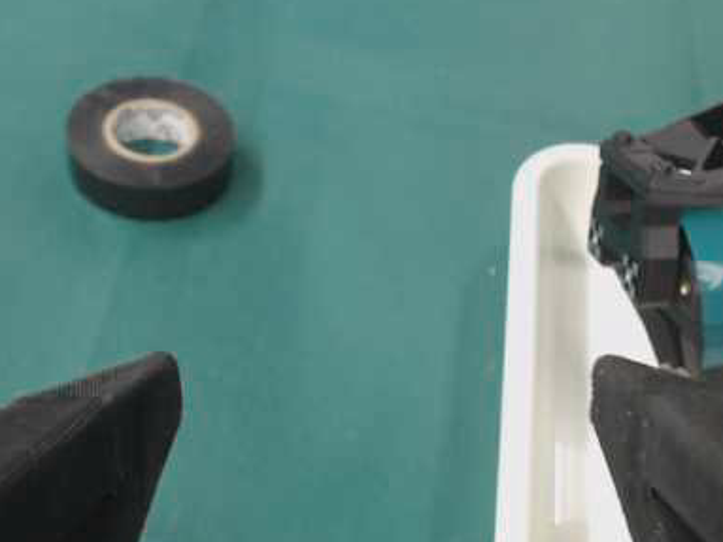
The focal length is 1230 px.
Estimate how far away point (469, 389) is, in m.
0.45
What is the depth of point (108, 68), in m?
0.53
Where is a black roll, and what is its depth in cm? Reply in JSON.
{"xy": [127, 180], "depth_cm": 46.2}
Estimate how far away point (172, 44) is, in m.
0.55
